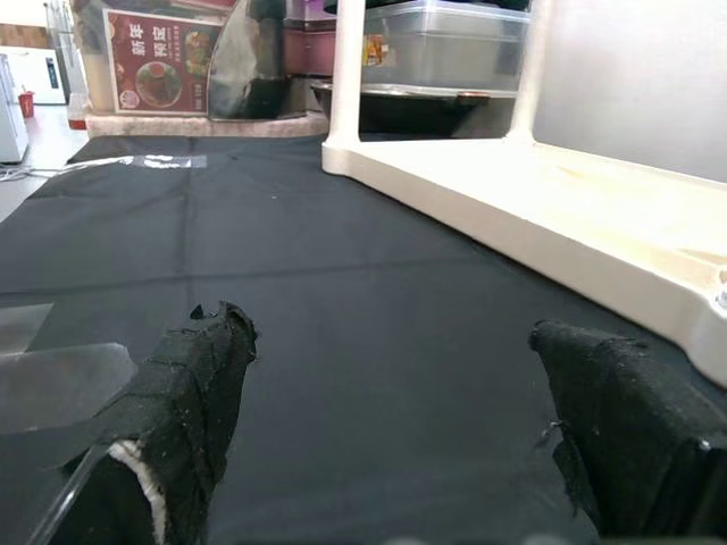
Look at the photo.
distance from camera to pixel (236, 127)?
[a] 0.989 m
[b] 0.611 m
a
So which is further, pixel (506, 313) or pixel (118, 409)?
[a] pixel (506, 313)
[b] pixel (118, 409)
a
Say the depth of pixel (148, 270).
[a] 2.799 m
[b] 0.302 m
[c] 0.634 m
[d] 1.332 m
b
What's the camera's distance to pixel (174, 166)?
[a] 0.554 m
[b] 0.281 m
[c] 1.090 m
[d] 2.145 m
a
